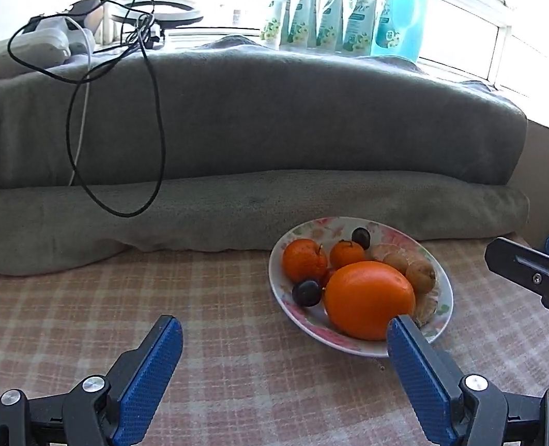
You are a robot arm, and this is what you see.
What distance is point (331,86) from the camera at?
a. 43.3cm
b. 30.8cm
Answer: b.
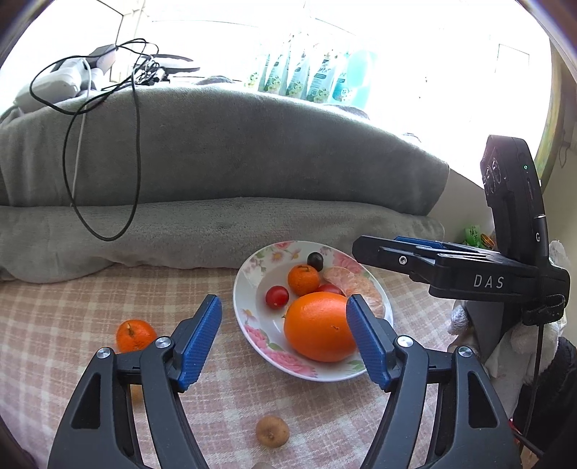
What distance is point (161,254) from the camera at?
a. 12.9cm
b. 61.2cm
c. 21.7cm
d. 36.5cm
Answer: c.
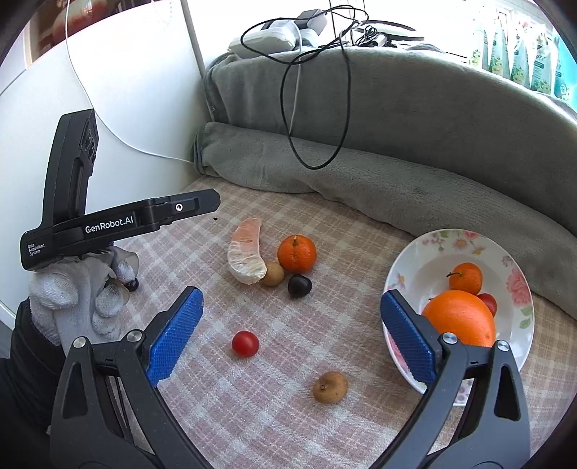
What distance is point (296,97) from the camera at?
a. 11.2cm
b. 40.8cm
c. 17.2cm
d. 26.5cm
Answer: d.
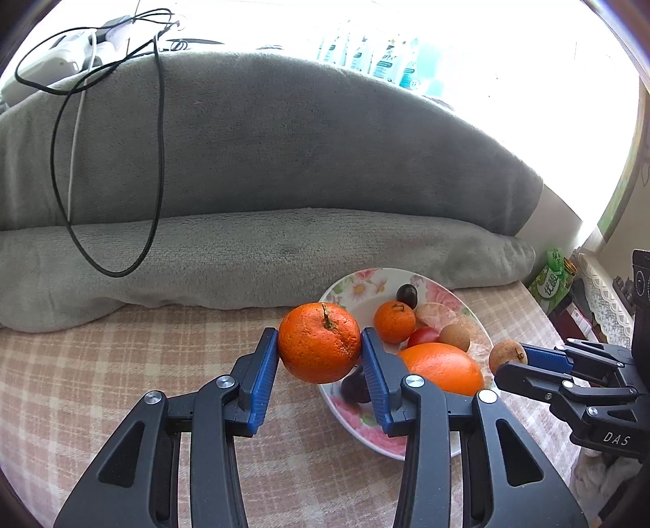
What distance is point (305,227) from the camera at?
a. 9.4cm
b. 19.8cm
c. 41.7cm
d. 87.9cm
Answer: b.
